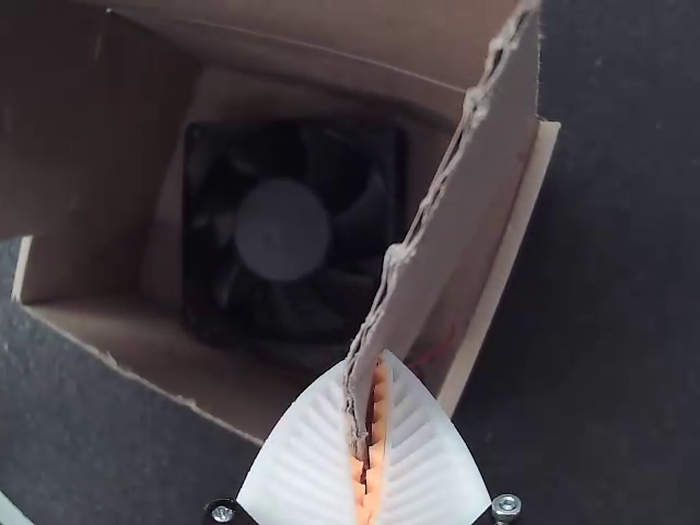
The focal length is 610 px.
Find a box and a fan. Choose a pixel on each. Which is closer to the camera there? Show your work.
Box: pixel (105, 82), depth ~ 21.3 cm
Fan: pixel (292, 201), depth ~ 23.7 cm
Compare the depths: 21.3 < 23.7
Closer to the camera: box
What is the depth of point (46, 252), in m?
0.214
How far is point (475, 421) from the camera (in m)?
0.257
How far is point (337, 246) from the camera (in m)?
0.238
